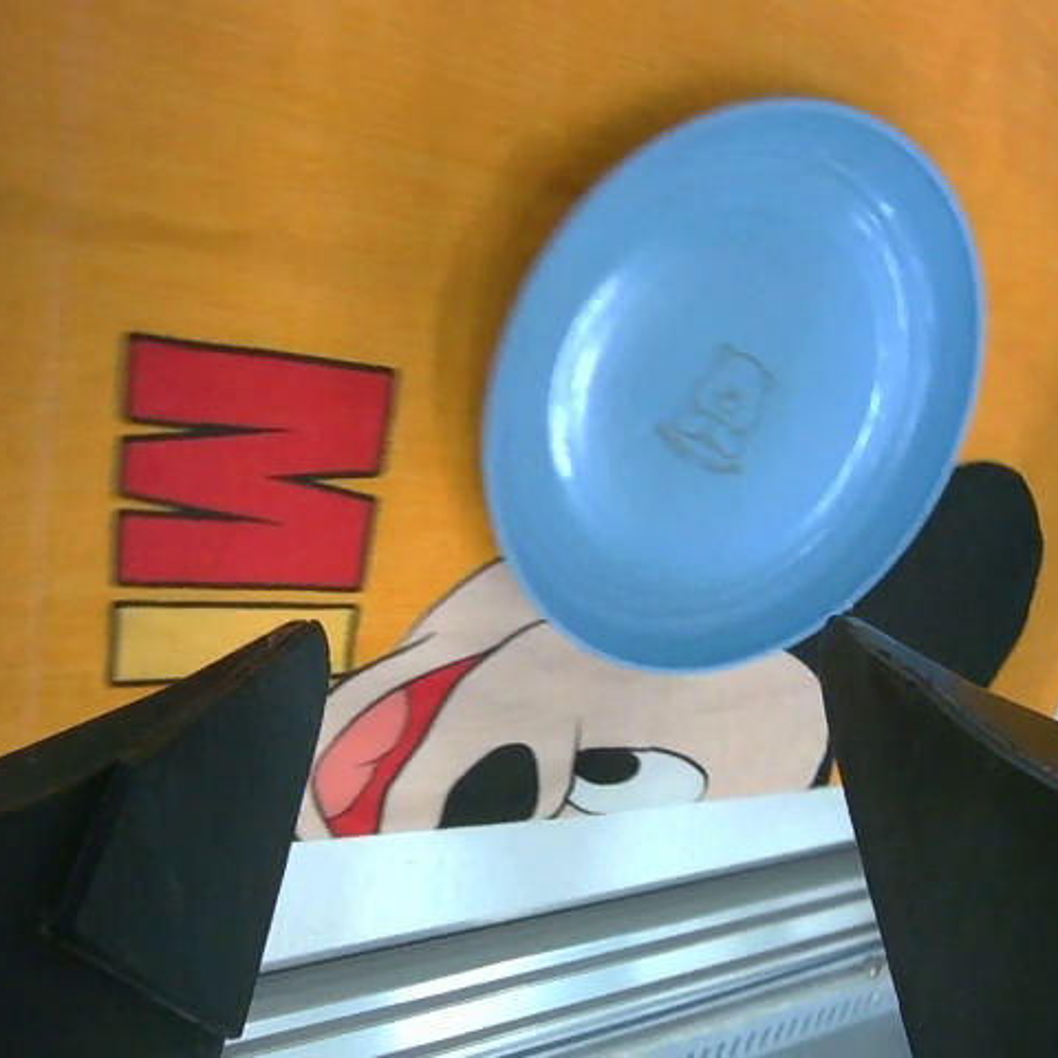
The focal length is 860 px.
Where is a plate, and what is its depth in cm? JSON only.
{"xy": [737, 380], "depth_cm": 30.9}
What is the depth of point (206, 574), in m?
0.258
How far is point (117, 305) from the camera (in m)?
0.220
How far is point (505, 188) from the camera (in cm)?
25.0
